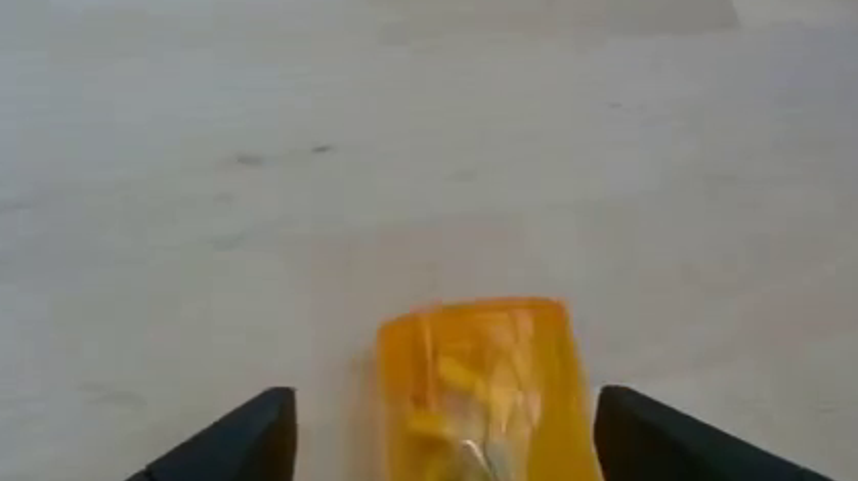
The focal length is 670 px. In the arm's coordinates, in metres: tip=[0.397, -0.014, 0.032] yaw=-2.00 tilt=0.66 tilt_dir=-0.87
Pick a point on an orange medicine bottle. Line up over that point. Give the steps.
Orange medicine bottle: at (490, 475)
Going straight down, the gripper lands at: (444, 422)
Error right in the image ≈ 0.003 m
Error up in the image ≈ -0.009 m
Image right, in the arm's axes = (cos(yaw), sin(yaw)) = (cos(-2.00), sin(-2.00)) = (-0.416, -0.909)
Image up, in the arm's axes = (-sin(yaw), cos(yaw)) = (0.909, -0.416)
Move = error right × image right + error up × image up = 0.003 × (-0.416, -0.909) + (-0.009) × (0.909, -0.416) = (-0.009, 0.001) m
Target = tip + move = (0.397, -0.014) + (-0.009, 0.001) = (0.388, -0.013) m
Distance to move = √((-0.009)² + 0.001²) = 0.009 m
Lined up before moving (within 0.02 m)? 0.009 < 0.02, so yes
